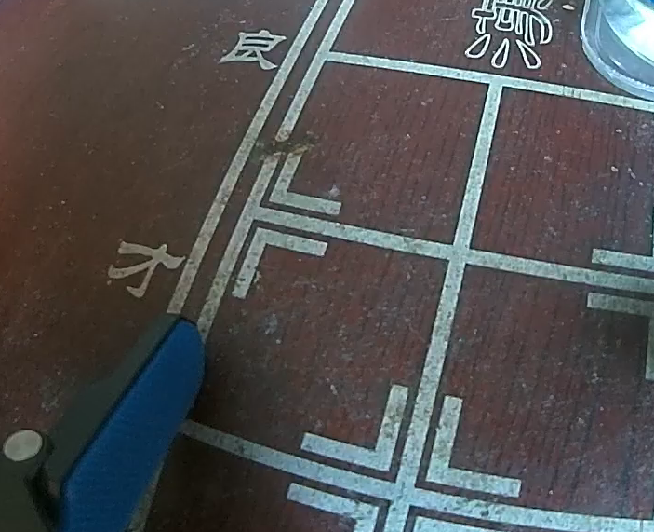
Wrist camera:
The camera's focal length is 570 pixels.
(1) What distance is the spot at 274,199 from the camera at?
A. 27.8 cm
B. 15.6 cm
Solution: B.
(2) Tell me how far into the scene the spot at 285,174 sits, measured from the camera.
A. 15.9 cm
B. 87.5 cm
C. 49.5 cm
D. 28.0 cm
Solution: A.
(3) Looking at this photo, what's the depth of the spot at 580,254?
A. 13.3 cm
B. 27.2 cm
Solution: A.
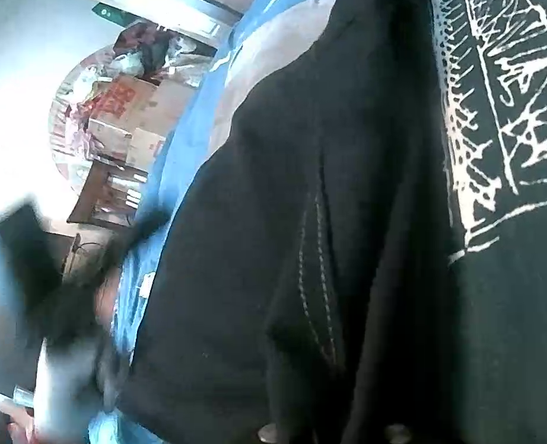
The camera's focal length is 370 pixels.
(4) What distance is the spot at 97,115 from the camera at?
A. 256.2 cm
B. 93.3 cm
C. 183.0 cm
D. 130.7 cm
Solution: C.
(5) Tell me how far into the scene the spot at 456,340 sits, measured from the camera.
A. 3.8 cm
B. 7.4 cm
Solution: B.
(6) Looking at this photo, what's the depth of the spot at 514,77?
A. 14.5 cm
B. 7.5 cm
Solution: B.
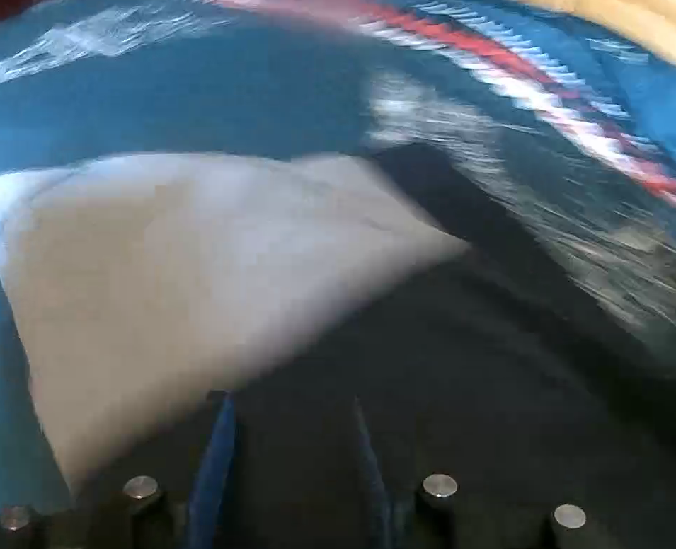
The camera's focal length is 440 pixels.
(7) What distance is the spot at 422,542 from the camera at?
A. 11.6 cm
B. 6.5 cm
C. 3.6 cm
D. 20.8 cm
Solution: B.
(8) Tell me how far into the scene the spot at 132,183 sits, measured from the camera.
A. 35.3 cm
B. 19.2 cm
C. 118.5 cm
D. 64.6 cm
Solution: B.
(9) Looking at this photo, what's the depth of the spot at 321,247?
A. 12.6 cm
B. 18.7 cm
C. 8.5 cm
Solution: B.
